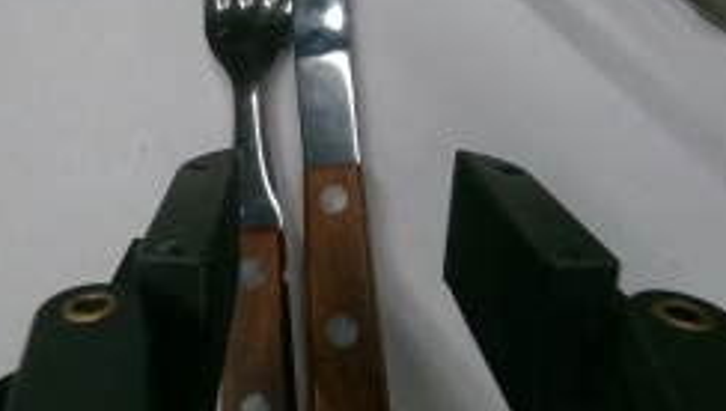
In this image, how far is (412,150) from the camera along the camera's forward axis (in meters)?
0.15

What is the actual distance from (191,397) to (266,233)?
0.207ft

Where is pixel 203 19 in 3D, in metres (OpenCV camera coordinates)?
(-0.042, -0.049, 0.164)

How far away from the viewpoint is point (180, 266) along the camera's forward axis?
6.9 centimetres

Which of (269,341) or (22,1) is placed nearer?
(269,341)

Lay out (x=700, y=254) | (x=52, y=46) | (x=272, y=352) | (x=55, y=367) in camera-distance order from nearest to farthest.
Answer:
(x=55, y=367)
(x=272, y=352)
(x=700, y=254)
(x=52, y=46)

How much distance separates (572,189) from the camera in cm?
14.9

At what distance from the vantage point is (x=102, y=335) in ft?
0.20

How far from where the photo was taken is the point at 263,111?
153 mm

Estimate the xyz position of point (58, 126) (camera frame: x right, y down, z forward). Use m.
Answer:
(-0.077, -0.020, 0.155)

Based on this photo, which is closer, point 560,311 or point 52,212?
point 560,311

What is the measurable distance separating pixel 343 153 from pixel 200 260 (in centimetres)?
7.9

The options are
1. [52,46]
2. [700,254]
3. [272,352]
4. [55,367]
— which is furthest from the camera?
[52,46]

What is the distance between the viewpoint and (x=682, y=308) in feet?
0.24

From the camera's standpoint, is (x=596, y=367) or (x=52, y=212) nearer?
(x=596, y=367)

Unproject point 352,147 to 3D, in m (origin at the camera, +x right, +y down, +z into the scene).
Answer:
(-0.003, -0.013, 0.147)

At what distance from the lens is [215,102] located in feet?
0.51

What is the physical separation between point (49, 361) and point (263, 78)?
0.11 metres

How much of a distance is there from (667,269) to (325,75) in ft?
0.28

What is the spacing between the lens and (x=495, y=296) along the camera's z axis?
0.284 ft

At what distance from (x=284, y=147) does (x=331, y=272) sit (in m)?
0.04

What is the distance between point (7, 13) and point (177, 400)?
0.15 metres

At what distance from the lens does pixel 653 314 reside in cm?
7.1
